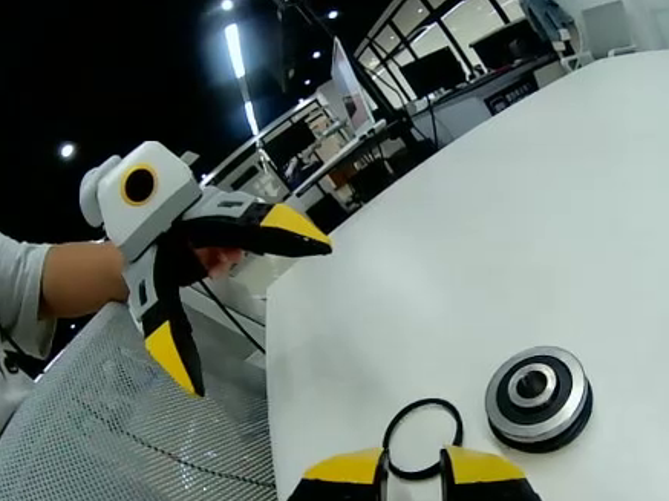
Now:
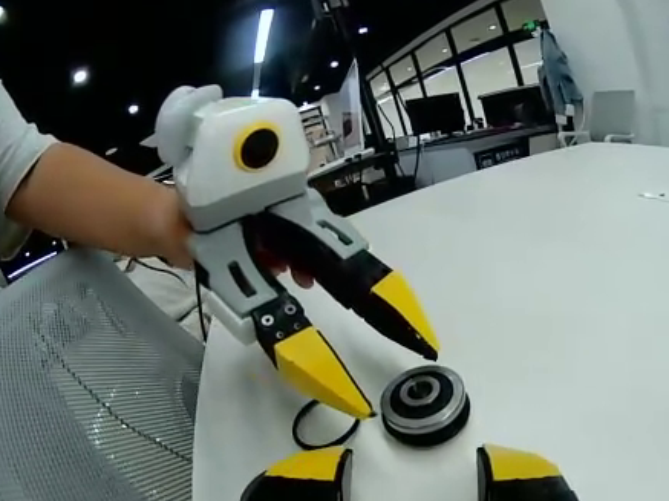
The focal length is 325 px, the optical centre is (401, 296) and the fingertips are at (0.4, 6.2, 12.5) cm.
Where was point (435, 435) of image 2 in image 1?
[560, 438]
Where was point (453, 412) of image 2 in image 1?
[578, 406]
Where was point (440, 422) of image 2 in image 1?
[563, 422]
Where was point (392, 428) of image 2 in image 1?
[506, 437]
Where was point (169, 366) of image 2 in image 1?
[235, 402]
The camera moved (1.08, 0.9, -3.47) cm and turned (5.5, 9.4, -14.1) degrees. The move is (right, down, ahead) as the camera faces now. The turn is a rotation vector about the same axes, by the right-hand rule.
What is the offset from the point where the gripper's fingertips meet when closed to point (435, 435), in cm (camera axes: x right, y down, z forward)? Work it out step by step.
Same point in image 1: (560, 438)
Lens distortion: too large to triangulate
Depth by eye: about 13.6 cm
Right of the camera: about 1.6 cm
Down from the camera: about 6.2 cm
Offset = (right, down, depth) - fingertips = (1.6, 6.2, 13.6) - (0.4, 6.2, 12.5) = (1.2, 0.0, 1.1) cm
Between the fingers? maybe
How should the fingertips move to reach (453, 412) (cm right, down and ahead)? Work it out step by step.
Same point in image 1: (578, 406)
Lens distortion: too large to triangulate
Depth by eye: about 13.8 cm
Right of the camera: about 2.4 cm
Down from the camera: about 5.2 cm
Offset = (right, down, depth) - fingertips = (2.4, 5.2, 13.8) - (0.4, 6.2, 12.5) = (2.0, -1.0, 1.3) cm
Between the fingers? maybe
